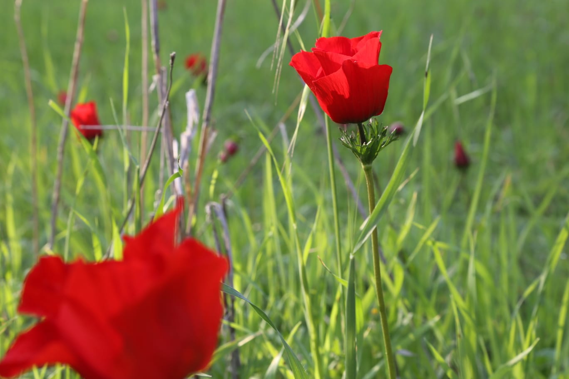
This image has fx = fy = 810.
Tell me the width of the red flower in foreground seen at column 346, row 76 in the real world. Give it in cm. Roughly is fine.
around 4 cm
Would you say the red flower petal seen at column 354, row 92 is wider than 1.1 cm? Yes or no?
yes
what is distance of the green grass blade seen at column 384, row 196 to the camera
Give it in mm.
around 344 mm
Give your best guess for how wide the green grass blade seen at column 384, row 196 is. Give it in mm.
around 5 mm
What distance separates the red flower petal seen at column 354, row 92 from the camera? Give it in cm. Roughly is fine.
around 34 cm
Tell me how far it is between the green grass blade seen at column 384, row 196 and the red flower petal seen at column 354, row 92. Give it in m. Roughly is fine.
around 0.05 m
